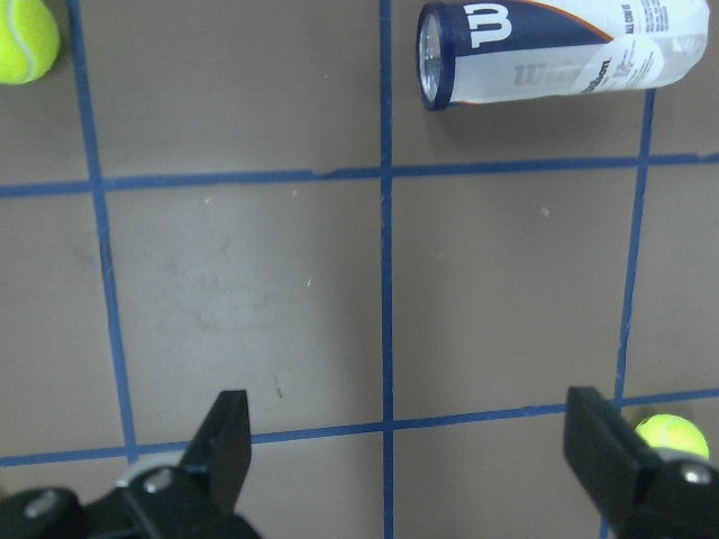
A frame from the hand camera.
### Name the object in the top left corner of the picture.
a tennis ball

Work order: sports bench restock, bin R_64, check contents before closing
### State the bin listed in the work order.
R_64

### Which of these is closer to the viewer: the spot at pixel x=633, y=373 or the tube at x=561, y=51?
the tube at x=561, y=51

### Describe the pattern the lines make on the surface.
a grid of blue lines

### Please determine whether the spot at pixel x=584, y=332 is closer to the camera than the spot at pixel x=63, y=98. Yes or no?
no

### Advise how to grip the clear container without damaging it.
Grip it gently around its middle so the thin plastic isn't crushed.

